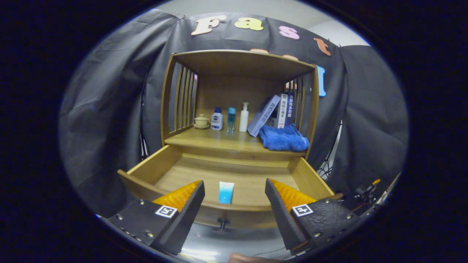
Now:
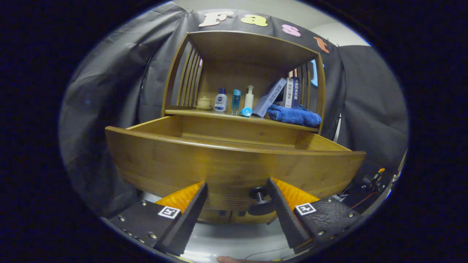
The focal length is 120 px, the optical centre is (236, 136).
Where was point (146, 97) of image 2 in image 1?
[148, 114]
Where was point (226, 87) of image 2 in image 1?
[222, 104]
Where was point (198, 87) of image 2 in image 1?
[195, 104]
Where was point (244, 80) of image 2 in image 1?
[240, 94]
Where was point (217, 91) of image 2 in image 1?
[213, 109]
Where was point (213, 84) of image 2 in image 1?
[209, 100]
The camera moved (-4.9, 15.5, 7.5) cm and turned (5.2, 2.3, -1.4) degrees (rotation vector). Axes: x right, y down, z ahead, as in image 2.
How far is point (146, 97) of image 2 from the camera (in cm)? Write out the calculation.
In image 1: (148, 114)
Lens distortion: too large to triangulate
Depth by eye ≈ 54.8 cm
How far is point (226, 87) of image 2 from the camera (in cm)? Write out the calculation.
In image 1: (222, 104)
Lens distortion: too large to triangulate
Depth by eye ≈ 64.2 cm
